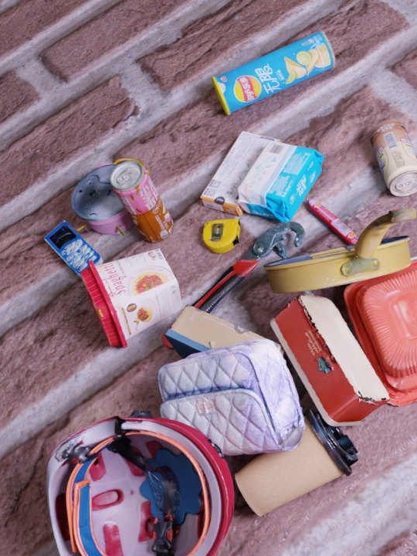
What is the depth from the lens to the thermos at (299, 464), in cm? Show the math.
Opposite edges: (251, 509), (342, 431)
True size across the view ≈ 14.8 cm
Size in the image = sqrt((342 - 251)^2 + (509 - 431)^2) = 120 px
Focal length ≈ 710 px
Depth = focal length * true size / size in the image = 710 * 14.8 / 120 = 87.6 cm
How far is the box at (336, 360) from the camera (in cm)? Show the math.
Opposite edges: (292, 300), (364, 418)
True size across the view ≈ 17.9 cm
Size in the image = sqrt((364 - 292)^2 + (418 - 300)^2) = 138 px
Depth = focal length * true size / size in the image = 710 * 17.9 / 138 = 92.1 cm
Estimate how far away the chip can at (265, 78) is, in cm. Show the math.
Opposite edges: (217, 96), (331, 47)
True size across the view ≈ 22.0 cm
Size in the image = sqrt((331 - 217)^2 + (96 - 47)^2) = 124 px
Depth = focal length * true size / size in the image = 710 * 22.0 / 124 = 126.0 cm
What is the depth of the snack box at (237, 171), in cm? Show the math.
Opposite edges: (258, 134), (218, 209)
True size across the view ≈ 14.2 cm
Size in the image = sqrt((258 - 218)^2 + (209 - 134)^2) = 85 px
Depth = focal length * true size / size in the image = 710 * 14.2 / 85 = 118.6 cm
